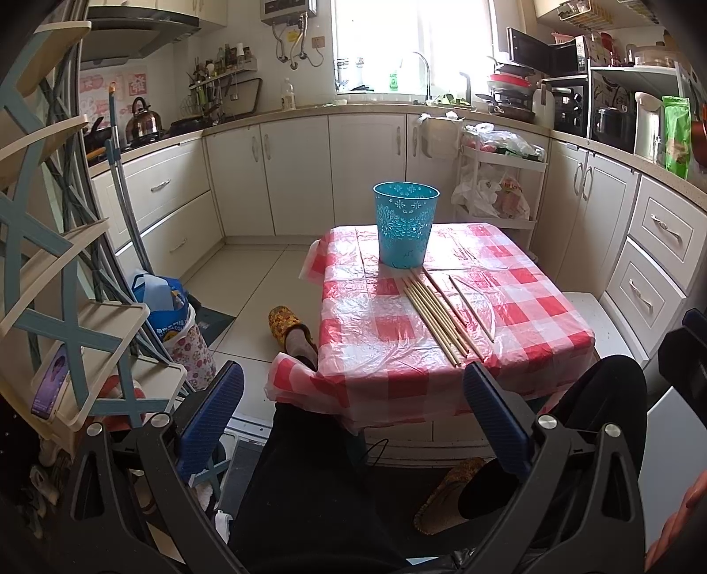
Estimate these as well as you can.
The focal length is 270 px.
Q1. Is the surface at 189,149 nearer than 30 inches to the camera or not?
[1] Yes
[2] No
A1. 2

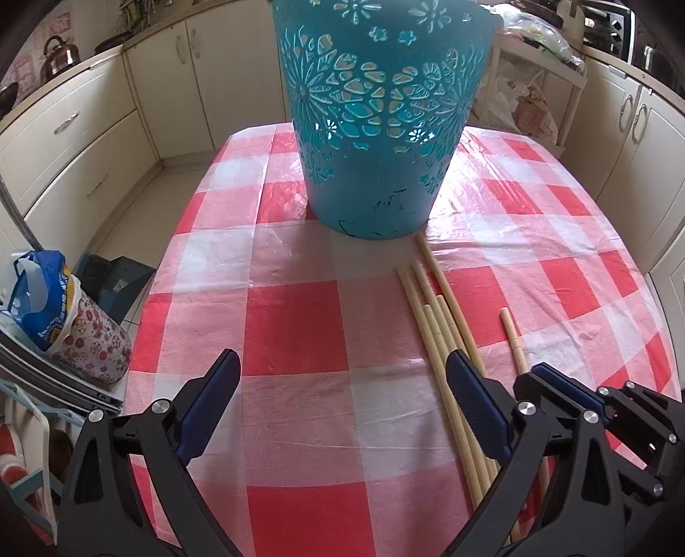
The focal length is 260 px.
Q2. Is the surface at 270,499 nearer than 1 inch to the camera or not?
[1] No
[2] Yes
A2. 1

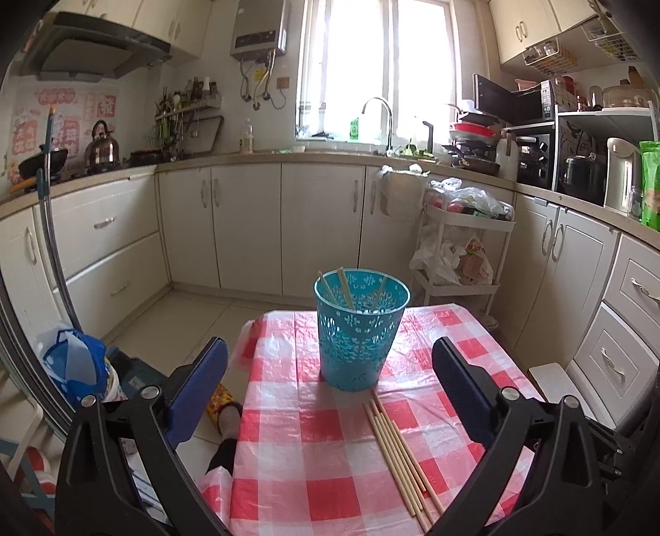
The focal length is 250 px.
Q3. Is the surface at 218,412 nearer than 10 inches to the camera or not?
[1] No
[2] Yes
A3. 1

